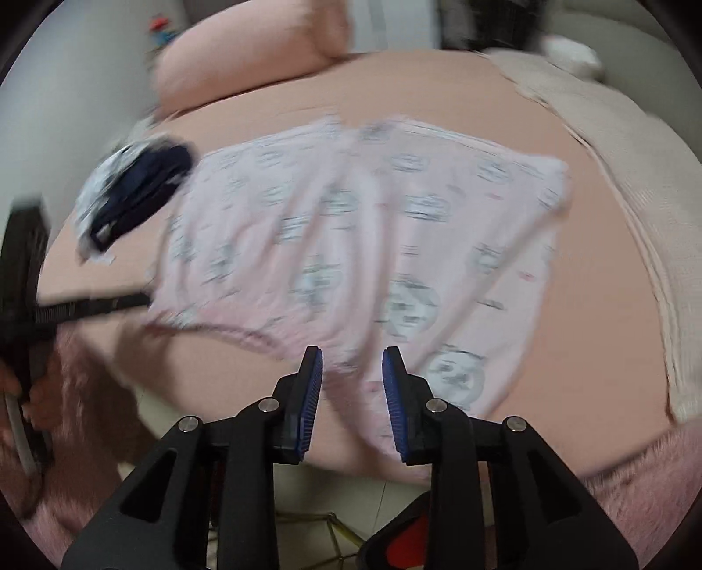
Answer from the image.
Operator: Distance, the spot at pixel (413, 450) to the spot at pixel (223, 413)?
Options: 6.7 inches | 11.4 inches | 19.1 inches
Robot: 6.7 inches
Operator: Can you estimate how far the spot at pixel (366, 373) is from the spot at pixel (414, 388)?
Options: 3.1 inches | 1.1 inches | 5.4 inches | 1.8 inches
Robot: 3.1 inches
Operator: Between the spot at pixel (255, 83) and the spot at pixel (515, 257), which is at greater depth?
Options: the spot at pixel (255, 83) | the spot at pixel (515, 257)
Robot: the spot at pixel (255, 83)
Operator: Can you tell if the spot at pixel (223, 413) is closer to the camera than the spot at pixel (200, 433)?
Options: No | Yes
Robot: No
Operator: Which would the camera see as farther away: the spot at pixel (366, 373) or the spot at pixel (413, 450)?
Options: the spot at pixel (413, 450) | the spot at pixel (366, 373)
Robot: the spot at pixel (366, 373)
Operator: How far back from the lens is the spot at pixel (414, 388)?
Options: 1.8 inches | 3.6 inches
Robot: 3.6 inches
